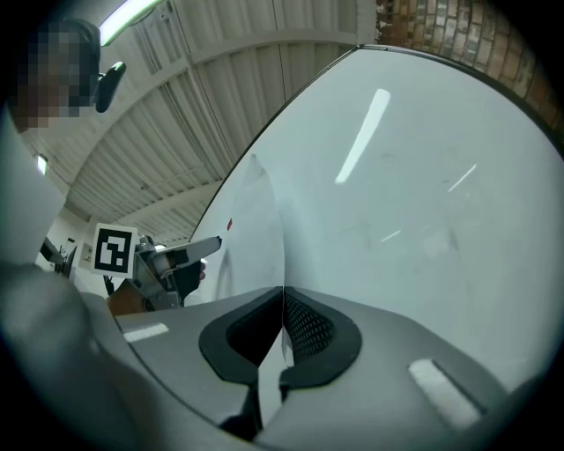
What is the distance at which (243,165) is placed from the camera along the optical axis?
0.323m

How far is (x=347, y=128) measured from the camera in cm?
12.7

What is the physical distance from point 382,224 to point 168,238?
14.416 ft

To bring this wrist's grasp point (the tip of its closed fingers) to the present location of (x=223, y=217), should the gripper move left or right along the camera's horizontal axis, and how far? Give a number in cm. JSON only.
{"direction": "left", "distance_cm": 15.1}

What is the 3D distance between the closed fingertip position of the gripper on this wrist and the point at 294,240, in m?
0.062

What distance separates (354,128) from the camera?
0.121 metres

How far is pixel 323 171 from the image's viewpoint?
142mm

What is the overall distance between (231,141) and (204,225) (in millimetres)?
1398

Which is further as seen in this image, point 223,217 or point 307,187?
point 223,217

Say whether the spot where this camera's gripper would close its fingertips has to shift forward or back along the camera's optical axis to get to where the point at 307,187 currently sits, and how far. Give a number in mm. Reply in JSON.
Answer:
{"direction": "forward", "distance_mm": 48}

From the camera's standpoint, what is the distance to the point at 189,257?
0.618ft

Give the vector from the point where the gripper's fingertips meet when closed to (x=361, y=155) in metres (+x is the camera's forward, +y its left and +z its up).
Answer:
(0.005, -0.085, 0.120)

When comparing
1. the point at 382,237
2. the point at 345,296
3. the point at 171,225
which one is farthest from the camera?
the point at 171,225

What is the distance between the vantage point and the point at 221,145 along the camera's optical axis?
4.736 ft

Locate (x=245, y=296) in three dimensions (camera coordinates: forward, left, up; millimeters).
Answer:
(87, 27, -53)

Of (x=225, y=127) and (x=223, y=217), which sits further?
(x=225, y=127)

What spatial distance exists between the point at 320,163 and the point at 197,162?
2012 mm

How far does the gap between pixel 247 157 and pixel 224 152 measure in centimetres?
157.2

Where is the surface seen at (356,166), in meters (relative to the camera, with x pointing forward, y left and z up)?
(0.115, -0.073, 0.056)

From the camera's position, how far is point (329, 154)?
140 millimetres

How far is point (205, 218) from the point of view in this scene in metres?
0.507

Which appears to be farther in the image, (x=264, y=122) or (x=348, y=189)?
(x=264, y=122)

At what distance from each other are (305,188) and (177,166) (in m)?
2.179

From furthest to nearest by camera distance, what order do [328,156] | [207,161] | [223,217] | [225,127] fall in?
1. [207,161]
2. [225,127]
3. [223,217]
4. [328,156]

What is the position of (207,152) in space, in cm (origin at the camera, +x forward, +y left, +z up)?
(147.7, 97.1, 91.2)

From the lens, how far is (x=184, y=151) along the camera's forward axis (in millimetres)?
1375

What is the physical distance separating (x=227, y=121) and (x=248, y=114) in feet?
0.822
